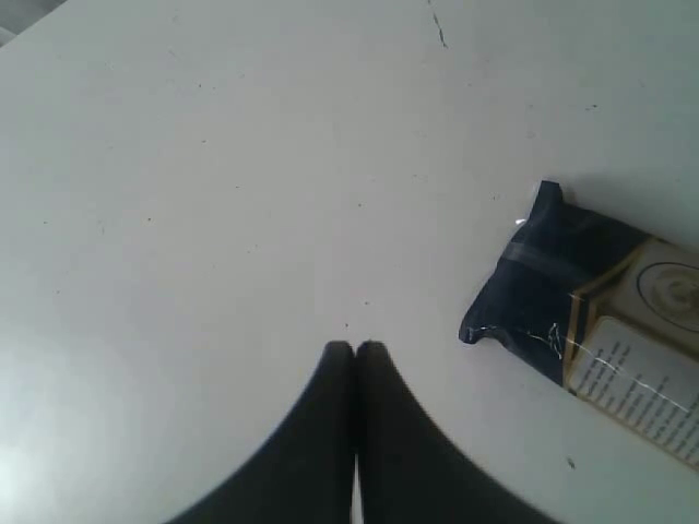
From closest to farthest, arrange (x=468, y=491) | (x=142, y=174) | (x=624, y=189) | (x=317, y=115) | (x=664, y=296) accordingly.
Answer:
(x=468, y=491)
(x=664, y=296)
(x=624, y=189)
(x=317, y=115)
(x=142, y=174)

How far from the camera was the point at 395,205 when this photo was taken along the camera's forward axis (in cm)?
35.5

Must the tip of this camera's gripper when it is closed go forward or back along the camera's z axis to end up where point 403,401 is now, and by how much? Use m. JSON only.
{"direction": "back", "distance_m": 0.030}

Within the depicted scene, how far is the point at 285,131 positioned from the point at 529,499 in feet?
0.961

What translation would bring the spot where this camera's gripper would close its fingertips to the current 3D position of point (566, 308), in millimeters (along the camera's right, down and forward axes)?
(103, 2, 141)

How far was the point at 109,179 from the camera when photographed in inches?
19.52

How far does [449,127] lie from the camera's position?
0.354m

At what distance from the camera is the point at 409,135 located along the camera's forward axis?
36.6 centimetres

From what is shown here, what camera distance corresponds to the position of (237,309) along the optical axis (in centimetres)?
39.2

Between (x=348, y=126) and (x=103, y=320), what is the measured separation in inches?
10.30

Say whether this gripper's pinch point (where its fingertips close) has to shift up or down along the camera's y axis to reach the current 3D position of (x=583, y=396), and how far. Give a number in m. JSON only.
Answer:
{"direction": "down", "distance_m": 0.045}

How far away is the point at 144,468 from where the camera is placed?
1.298ft

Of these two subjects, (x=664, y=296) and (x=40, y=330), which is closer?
(x=664, y=296)

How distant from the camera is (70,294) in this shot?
0.479 meters

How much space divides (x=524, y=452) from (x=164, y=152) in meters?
0.368

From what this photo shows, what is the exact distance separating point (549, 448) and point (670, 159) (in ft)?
0.539

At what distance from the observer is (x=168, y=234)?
17.44 inches

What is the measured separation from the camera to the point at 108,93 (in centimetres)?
53.2

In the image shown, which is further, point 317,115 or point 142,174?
point 142,174

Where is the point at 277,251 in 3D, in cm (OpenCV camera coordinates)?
(-5.1, 1.0, 38.9)

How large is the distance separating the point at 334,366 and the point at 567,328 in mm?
191

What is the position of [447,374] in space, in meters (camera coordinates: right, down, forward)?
(0.057, 0.080, 0.312)

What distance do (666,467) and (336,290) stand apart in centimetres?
20.2

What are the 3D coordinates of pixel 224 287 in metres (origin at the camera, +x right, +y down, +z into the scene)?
(-0.093, 0.038, 0.403)

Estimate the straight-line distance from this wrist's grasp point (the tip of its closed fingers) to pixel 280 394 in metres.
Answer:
0.254

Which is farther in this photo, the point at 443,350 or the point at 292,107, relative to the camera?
the point at 292,107

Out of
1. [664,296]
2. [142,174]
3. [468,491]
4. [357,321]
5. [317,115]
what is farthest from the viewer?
[142,174]
